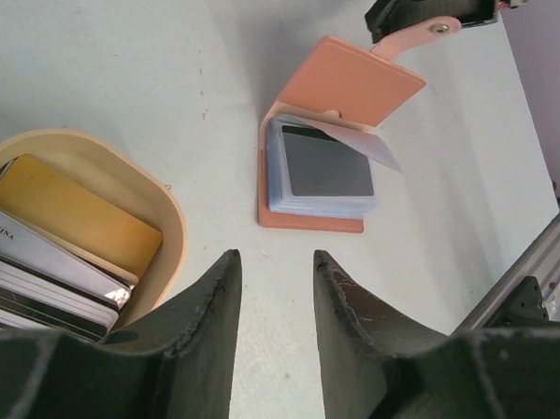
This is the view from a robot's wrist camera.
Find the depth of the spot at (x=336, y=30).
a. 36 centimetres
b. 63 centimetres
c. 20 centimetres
a

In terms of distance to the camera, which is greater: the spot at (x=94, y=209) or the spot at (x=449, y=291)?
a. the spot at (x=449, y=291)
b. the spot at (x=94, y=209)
a

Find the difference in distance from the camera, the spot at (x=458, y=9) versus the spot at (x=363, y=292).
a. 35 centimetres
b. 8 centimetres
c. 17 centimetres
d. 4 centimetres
c

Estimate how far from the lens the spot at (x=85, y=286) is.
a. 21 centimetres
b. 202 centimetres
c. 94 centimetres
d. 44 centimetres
a

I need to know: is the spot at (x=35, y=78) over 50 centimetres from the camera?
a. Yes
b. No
b

